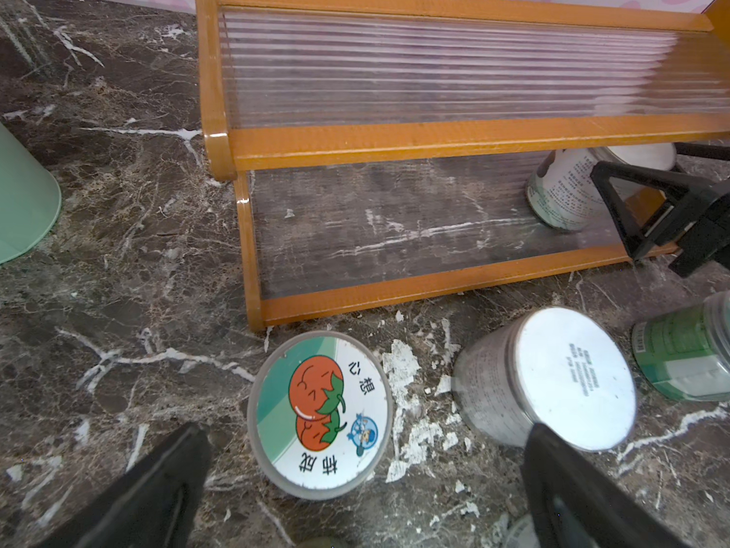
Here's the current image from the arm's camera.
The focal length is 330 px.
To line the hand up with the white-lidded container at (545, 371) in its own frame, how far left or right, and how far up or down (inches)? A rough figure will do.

right: 5, down: 3

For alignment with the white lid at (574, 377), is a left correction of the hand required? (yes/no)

No.

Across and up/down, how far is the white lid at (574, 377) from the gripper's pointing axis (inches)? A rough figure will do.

right: 5, down: 3

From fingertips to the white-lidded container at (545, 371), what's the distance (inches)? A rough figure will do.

6

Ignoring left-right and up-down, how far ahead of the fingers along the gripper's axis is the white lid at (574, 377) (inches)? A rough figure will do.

4

